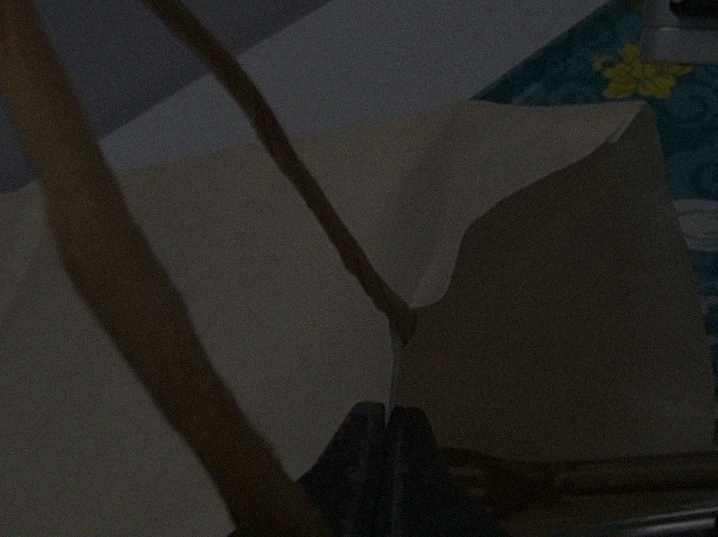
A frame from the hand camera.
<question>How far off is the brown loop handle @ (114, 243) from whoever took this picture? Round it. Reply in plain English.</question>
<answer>The estimated depth of the brown loop handle @ (114, 243) from the camera is 6 centimetres.</answer>
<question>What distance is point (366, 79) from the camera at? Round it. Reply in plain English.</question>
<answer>In camera coordinates, point (366, 79) has a depth of 53 centimetres.</answer>
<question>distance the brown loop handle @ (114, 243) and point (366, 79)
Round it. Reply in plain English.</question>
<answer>Between the brown loop handle @ (114, 243) and point (366, 79), the distance is 48 centimetres.</answer>
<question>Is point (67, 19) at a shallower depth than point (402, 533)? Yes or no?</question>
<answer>no</answer>
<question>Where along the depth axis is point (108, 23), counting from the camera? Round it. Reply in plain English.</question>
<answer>Seen from the camera, point (108, 23) lies at a depth of 52 centimetres.</answer>
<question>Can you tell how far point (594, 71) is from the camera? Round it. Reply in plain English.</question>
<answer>In this image, the depth of point (594, 71) is roughly 49 centimetres.</answer>
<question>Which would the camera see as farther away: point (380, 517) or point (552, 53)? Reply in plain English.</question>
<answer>Given point (380, 517) and point (552, 53), the farther one from the lens is point (552, 53).</answer>
